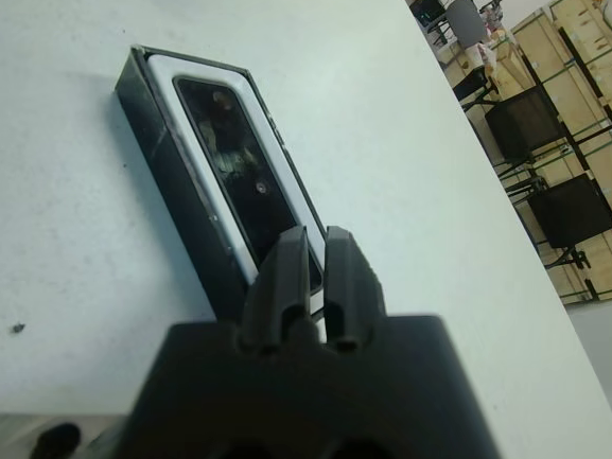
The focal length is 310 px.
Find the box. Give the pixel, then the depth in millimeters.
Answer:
(145, 93), 104 millimeters

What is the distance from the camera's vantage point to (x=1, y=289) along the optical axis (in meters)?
0.073

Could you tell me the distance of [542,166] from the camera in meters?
2.316

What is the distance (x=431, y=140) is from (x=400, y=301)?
0.851ft

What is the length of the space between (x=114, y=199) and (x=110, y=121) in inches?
1.18

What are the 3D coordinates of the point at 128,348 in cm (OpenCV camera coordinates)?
(-4.8, 3.2, 8.5)

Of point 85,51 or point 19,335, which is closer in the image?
point 19,335

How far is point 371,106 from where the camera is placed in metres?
0.287

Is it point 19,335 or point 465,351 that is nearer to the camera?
point 19,335

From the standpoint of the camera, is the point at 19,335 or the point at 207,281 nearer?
the point at 19,335

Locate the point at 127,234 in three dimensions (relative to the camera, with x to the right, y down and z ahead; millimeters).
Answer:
(-55, 2, 98)

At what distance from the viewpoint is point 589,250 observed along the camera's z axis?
216.6 centimetres

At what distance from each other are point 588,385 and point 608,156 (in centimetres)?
245.7

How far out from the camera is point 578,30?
2440 millimetres

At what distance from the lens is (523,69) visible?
103.63 inches

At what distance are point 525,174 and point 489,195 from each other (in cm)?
230.5

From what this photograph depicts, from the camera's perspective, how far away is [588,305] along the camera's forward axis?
2.160m

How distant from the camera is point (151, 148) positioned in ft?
0.358
